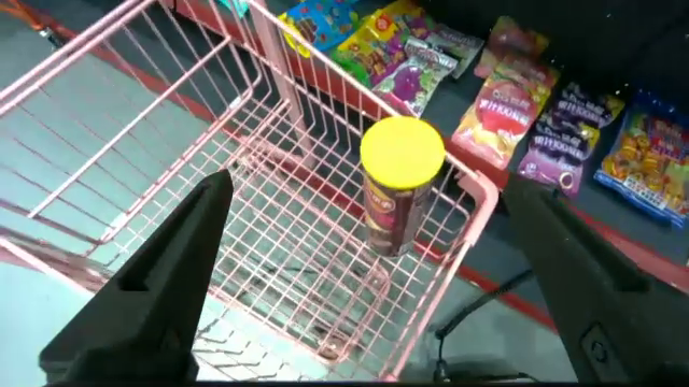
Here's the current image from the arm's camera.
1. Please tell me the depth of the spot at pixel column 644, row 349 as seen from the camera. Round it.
Around 7cm.
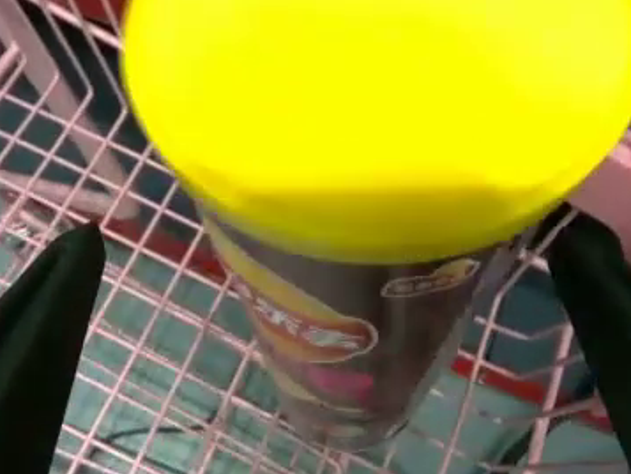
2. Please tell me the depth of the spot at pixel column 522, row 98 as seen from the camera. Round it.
Around 7cm.
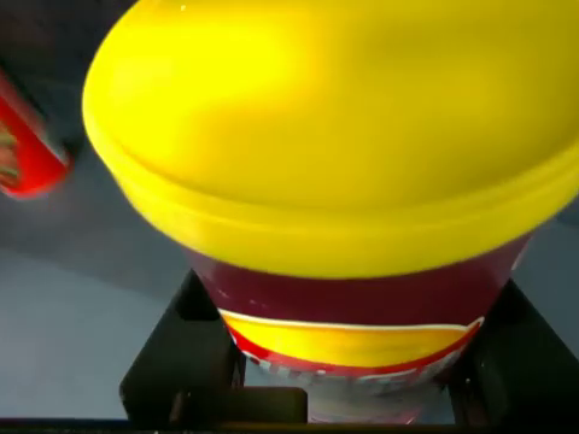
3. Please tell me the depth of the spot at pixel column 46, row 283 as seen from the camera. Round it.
Around 31cm.
